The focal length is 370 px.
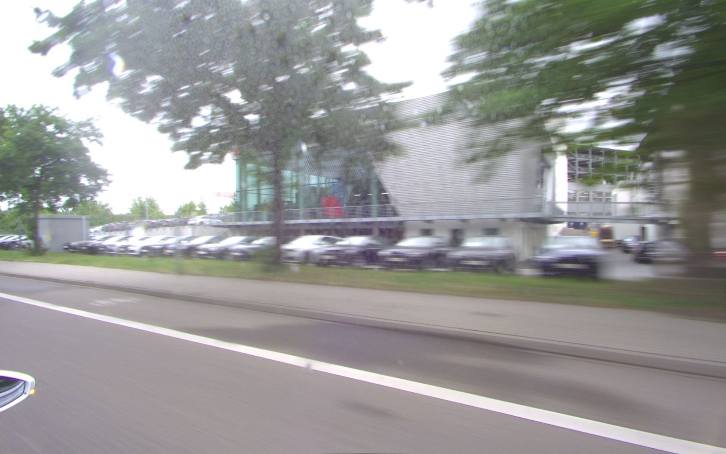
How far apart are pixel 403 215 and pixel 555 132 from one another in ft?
80.7

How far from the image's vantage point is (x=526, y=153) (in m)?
27.9

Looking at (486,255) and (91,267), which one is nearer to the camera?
(486,255)

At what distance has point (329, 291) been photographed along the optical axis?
8707mm

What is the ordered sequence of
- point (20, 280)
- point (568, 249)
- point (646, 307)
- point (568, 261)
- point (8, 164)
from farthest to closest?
point (8, 164), point (20, 280), point (568, 249), point (568, 261), point (646, 307)

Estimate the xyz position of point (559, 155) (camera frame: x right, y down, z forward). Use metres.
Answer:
(5.27, -2.02, 9.95)

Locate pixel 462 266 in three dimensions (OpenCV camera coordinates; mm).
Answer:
(3120, 995, 11735)

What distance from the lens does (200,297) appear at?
872 centimetres

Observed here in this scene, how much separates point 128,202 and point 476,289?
2077 cm

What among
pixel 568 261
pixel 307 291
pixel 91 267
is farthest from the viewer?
pixel 91 267

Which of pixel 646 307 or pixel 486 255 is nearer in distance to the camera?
pixel 646 307

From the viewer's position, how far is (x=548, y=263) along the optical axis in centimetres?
1048

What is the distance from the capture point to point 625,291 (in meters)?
7.48

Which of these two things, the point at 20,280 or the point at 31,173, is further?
the point at 31,173

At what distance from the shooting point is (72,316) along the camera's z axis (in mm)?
7020

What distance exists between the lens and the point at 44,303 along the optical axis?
8.28 meters

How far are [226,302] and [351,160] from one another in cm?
453

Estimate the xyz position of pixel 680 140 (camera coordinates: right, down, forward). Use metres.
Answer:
(8.04, -2.27, 9.40)

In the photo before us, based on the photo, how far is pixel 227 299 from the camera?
827 centimetres

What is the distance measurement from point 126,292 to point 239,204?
172 ft

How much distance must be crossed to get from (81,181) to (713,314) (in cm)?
2909

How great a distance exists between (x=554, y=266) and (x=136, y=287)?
1155cm

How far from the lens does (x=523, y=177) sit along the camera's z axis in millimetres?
26663
